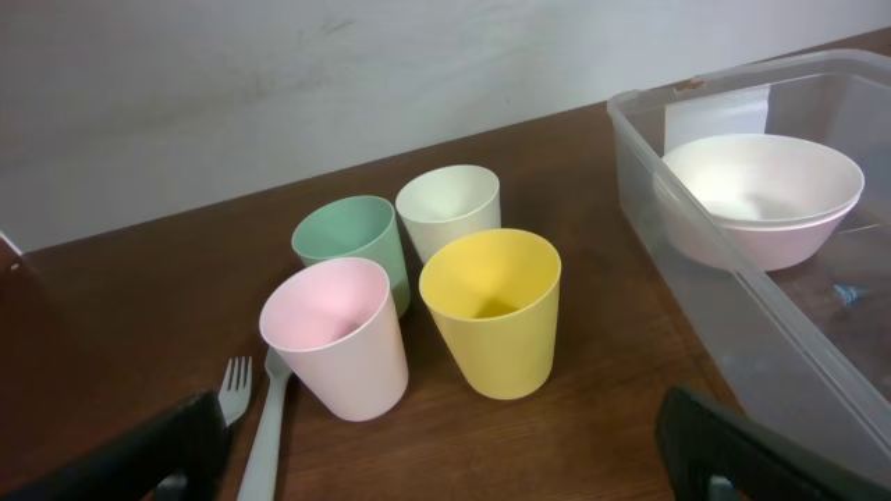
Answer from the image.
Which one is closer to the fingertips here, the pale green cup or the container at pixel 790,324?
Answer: The container.
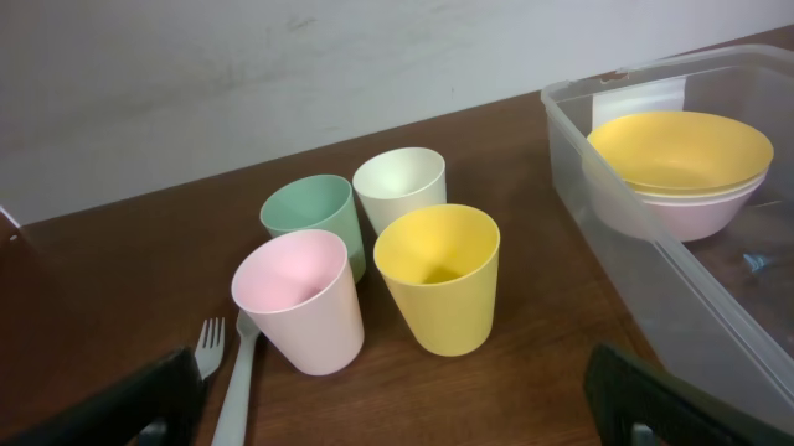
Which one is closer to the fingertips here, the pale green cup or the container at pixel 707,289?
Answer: The container.
